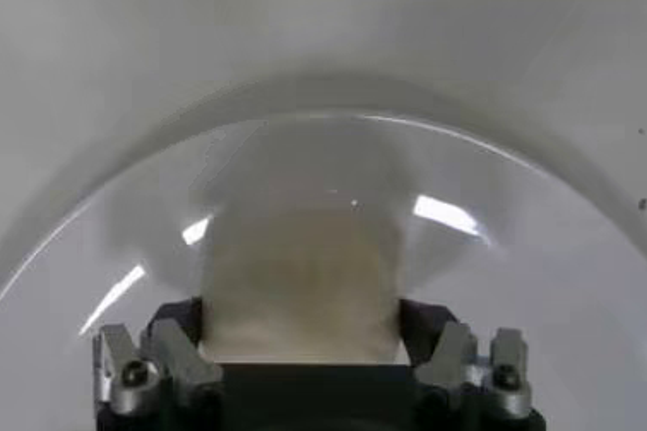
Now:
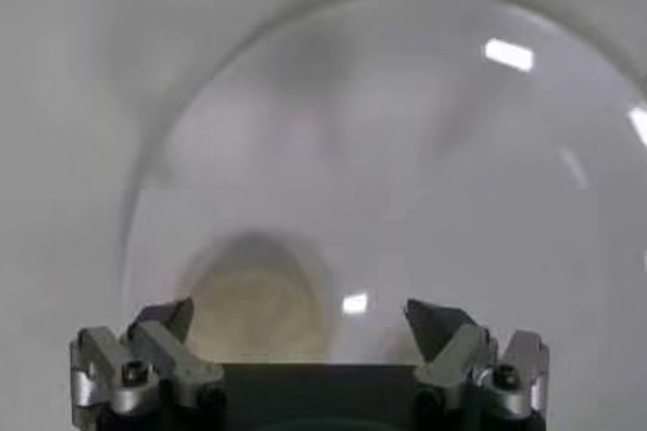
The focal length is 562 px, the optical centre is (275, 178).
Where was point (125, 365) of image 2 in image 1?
on the gripper
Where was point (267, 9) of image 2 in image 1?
[137, 131]
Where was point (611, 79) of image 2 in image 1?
[588, 218]
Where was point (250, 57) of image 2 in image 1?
[100, 203]
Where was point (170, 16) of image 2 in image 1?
[11, 142]
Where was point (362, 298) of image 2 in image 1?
out of view
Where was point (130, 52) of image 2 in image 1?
out of view
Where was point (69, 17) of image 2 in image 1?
out of view
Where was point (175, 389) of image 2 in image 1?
on the gripper
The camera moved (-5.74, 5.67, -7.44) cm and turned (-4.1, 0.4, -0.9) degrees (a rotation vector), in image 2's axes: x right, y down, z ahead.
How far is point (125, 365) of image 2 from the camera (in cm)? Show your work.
Same point in image 1: it moves with the camera, so can't triangulate
Estimated depth ≈ 14.8 cm
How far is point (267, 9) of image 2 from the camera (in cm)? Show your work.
Same point in image 1: (137, 131)
Lens distortion: small
Corrected for the turn = (137, 131) rotated by (4.1, -0.4, 0.9) degrees = (133, 88)
Shift in x = 133 - 267 = -134 px
Pixels from centre = 133 - 275 = -142 px
Depth = (focal length · move right - pixels from centre · move ahead) / shift = (562 · (-5.74) - (-142) · (-7.44)) / (-134) = (-3225.88 - 1056.48) / (-134) = -4282.36 / (-134) = 32.0 cm
